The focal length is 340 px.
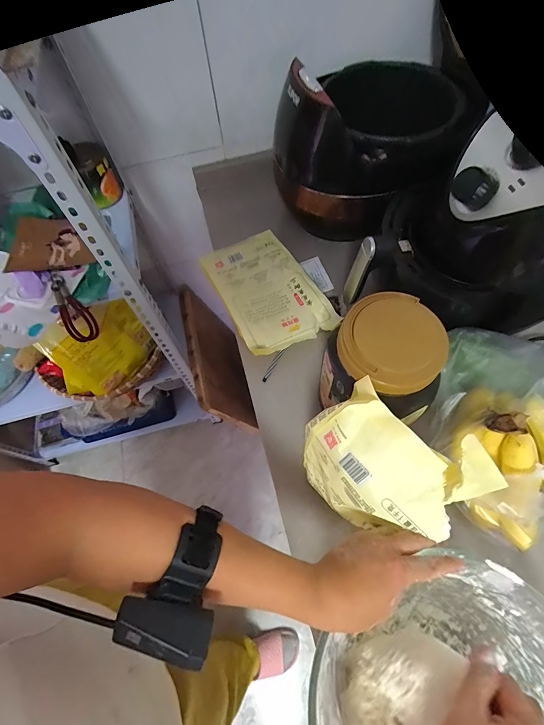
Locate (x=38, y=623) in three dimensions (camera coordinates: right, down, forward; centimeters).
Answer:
(-21.7, 24.3, 31.4)

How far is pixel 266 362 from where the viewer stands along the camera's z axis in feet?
1.877

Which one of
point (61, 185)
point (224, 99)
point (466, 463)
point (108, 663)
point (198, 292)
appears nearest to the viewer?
point (466, 463)

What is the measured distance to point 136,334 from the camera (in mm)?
886

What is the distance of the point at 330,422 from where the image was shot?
0.347 m

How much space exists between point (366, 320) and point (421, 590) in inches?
13.58

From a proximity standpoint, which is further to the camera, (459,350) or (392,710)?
(459,350)

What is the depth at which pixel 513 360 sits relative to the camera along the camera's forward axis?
1.421ft

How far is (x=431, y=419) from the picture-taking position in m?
0.456

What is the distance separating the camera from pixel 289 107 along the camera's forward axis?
549 millimetres

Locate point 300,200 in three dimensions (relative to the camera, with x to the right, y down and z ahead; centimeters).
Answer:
(5.5, -31.4, 65.4)

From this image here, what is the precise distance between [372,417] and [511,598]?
0.248 meters

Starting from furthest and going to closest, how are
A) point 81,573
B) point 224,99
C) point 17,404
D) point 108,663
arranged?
point 17,404 > point 224,99 > point 108,663 > point 81,573

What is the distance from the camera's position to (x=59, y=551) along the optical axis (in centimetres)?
22.7

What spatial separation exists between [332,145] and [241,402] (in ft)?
2.342

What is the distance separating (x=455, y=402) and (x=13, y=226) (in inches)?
35.95

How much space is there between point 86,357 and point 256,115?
26.23 inches

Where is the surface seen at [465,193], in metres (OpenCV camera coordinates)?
(0.245, -0.214, 0.427)

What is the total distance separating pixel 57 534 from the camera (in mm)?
228

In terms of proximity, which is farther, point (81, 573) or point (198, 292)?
point (198, 292)

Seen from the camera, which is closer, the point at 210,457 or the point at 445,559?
the point at 445,559

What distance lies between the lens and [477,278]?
1.610 ft

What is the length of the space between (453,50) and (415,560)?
777mm
